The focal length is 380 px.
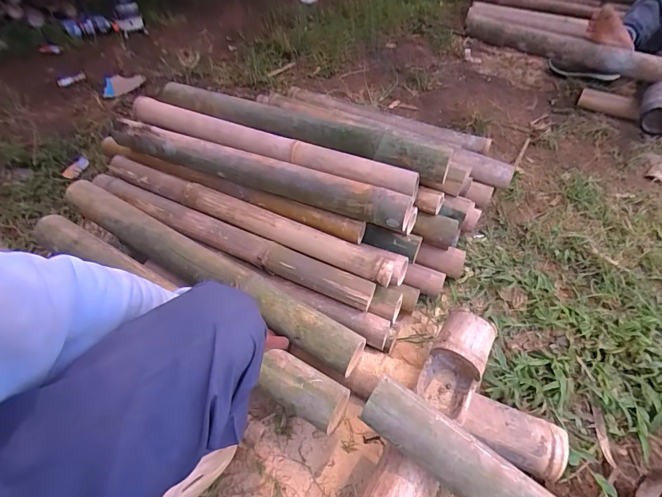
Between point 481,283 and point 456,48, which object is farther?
point 456,48

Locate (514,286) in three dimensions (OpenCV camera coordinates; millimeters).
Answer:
(438, 90, 909)

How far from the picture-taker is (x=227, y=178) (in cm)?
81.4

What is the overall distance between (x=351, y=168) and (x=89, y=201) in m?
0.54

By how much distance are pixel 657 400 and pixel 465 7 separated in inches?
73.76

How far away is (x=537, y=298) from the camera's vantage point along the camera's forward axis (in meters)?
0.89

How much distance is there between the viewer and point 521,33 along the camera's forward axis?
1.35 metres

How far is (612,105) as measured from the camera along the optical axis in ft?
4.48

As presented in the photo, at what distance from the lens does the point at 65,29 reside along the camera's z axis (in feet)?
5.38

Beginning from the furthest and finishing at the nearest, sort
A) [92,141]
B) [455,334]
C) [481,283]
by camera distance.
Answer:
[92,141] > [481,283] > [455,334]

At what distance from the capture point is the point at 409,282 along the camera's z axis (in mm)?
837

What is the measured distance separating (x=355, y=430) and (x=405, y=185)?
46.2 cm

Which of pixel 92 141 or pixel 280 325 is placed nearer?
pixel 280 325

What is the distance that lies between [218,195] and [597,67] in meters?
1.28

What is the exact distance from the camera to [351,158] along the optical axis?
0.78m

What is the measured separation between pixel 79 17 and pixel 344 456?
6.759 ft

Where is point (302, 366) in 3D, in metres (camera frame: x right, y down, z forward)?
(-0.045, 0.191, 0.614)

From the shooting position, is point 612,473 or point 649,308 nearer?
point 612,473

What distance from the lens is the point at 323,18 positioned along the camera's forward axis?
1.97 m

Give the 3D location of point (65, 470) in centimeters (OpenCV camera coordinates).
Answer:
(-23.7, 19.9, 33.9)

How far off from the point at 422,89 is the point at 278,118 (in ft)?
2.51

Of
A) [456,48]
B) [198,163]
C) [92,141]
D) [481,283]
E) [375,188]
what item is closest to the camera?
[375,188]

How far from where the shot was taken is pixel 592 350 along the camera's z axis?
81.1cm
